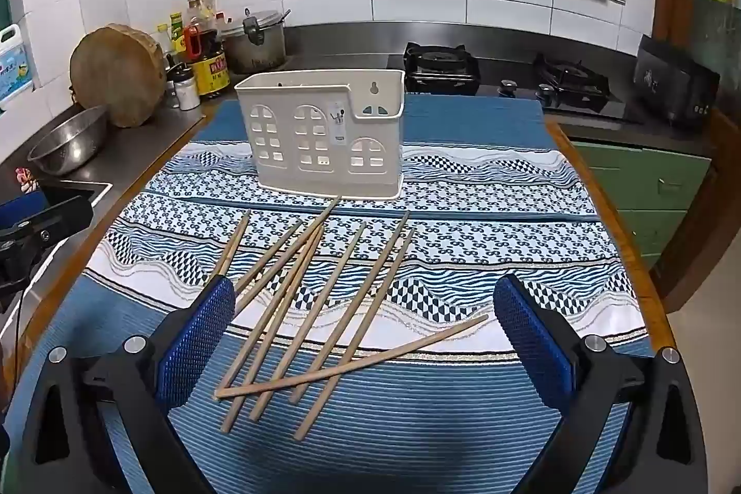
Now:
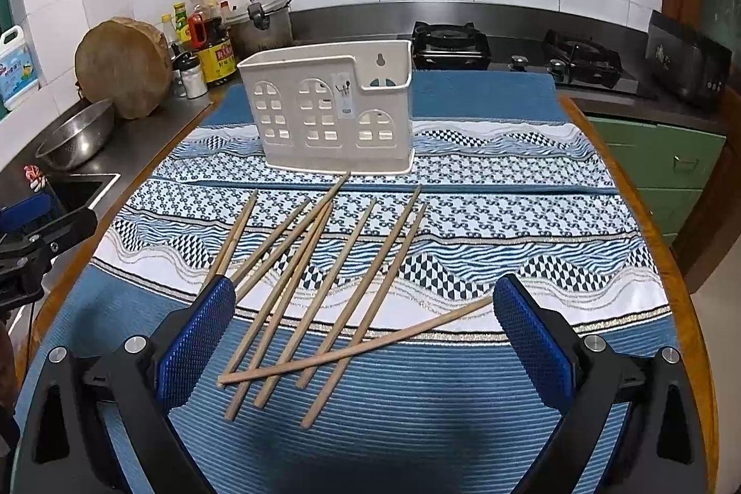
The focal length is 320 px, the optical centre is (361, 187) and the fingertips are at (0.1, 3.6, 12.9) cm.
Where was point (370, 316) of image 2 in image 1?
[359, 336]
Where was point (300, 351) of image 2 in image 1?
[293, 368]
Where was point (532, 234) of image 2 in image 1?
[514, 260]
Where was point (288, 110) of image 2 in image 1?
[283, 133]
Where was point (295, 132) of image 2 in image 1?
[288, 155]
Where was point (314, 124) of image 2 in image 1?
[308, 148]
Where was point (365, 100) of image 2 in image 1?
[358, 128]
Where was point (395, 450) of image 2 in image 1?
[383, 461]
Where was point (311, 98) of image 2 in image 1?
[306, 124]
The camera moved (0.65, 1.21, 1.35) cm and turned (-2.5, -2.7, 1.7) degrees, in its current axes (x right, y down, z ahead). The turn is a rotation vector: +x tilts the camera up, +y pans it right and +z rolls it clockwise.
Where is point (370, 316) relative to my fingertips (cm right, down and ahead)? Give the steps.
In image 1: (359, 336)
Lens distortion: small
Corrected for the turn = (359, 336) rotated by (2.5, 2.7, -1.7) degrees = (378, 319)
Parallax in x = 378 − 370 = 8 px, too small to triangulate
Depth ≈ 24.0 cm
Right of the camera ≈ 0.7 cm
Down from the camera ≈ 10.2 cm
From the fingertips = (right, down, depth) − fingertips = (0.7, 10.2, 24.0) − (0.1, 3.6, 12.9) = (0.6, 6.6, 11.1) cm
Would the fingertips close on that exact spot? no
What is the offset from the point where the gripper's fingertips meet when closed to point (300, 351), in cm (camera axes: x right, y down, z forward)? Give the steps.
In image 1: (293, 368)
Lens distortion: too large to triangulate
Depth ≈ 22.3 cm
Right of the camera ≈ -4.7 cm
Down from the camera ≈ 12.7 cm
From the fingertips = (right, down, depth) − fingertips = (-4.7, 12.7, 22.3) − (0.1, 3.6, 12.9) = (-4.8, 9.1, 9.4) cm
Would the fingertips close on that exact spot? no
